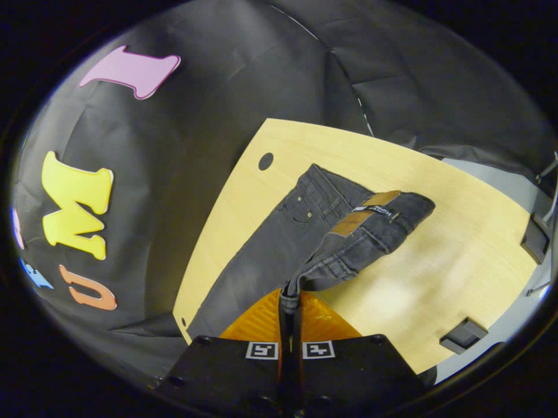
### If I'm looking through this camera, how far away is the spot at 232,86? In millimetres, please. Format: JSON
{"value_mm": 417}

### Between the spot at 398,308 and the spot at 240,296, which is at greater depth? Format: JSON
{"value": "spot at 240,296"}

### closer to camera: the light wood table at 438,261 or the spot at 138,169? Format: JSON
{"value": "light wood table at 438,261"}

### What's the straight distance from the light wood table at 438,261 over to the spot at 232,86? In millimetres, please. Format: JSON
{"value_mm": 648}

